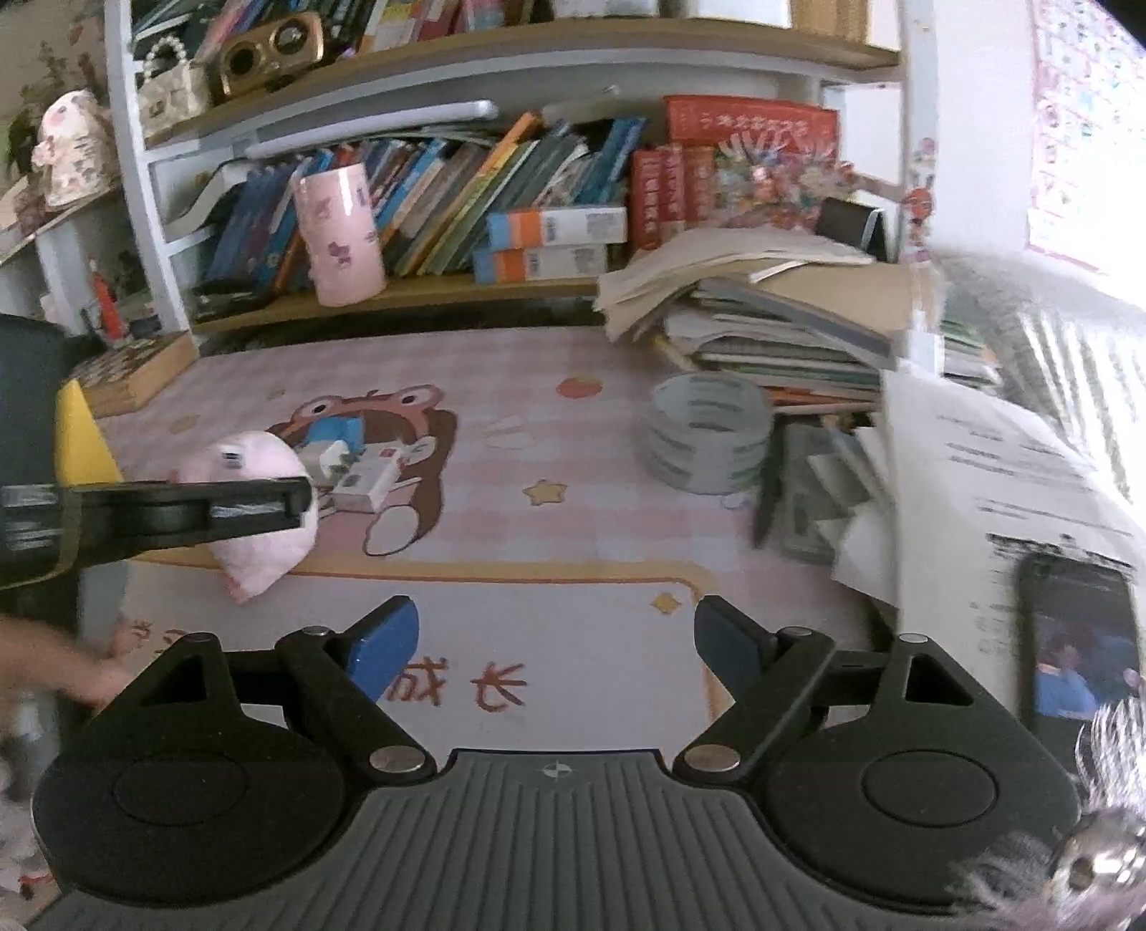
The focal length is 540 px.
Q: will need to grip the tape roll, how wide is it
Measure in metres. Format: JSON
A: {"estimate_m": 0.079}
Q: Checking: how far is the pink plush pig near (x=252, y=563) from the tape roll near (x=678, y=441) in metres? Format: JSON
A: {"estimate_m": 0.246}
